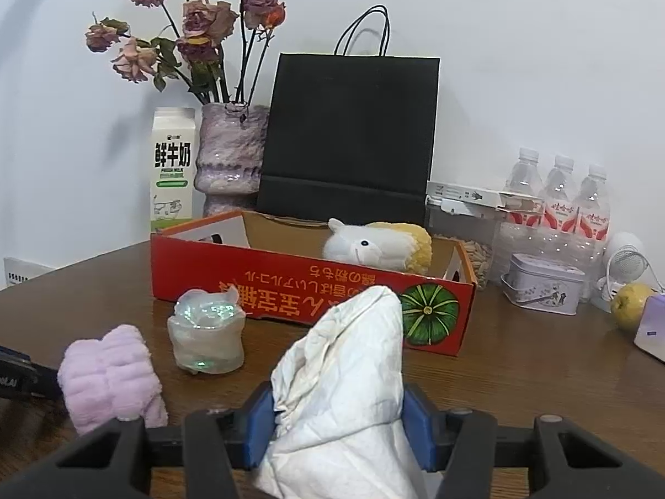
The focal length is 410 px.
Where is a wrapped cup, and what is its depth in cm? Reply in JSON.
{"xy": [206, 335], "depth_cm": 27.2}
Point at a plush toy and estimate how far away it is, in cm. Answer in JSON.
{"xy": [377, 241], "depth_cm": 37.3}
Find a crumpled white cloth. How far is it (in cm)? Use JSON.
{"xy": [340, 393], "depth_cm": 12.4}
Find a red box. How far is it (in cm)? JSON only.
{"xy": [312, 282], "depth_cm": 37.3}
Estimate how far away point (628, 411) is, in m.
0.286
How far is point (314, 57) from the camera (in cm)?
54.9
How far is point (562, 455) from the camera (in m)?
0.069
